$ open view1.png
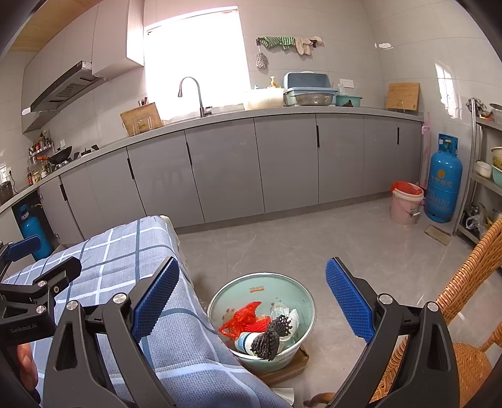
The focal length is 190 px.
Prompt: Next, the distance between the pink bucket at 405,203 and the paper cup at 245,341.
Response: I'd say 1.257 meters.

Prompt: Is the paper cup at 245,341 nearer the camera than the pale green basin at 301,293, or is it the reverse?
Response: Closer: the paper cup

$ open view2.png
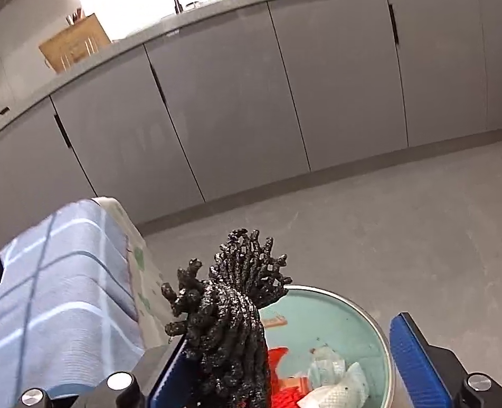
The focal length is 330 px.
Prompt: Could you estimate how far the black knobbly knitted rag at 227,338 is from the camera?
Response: 0.100 meters.

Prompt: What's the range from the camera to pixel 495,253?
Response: Somewhere near 0.701 meters.

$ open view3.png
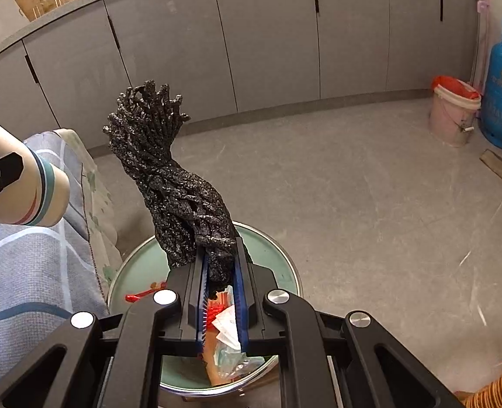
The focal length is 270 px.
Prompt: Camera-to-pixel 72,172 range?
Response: Around 0.404 meters.

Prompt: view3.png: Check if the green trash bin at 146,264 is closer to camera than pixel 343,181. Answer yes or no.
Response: Yes.

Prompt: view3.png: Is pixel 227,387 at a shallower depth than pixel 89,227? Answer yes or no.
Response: Yes.

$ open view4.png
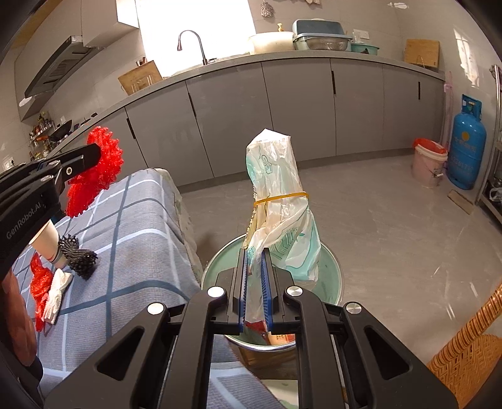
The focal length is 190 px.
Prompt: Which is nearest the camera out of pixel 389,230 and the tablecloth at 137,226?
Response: The tablecloth at 137,226 is closest.

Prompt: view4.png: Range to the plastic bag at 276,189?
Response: It's about 0.156 meters away.

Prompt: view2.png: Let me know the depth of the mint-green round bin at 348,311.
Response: 0.294 meters, roughly.

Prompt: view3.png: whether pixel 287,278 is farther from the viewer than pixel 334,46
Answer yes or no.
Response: No.

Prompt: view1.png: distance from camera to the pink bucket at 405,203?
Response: Close to 0.986 meters.

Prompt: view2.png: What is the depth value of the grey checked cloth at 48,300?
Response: The grey checked cloth at 48,300 sits about 0.286 meters away.

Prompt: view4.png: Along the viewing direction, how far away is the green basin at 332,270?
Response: Close to 0.280 meters.

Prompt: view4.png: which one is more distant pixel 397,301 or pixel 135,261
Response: The farther one is pixel 397,301.

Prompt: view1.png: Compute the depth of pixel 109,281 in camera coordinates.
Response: Close to 0.307 meters.

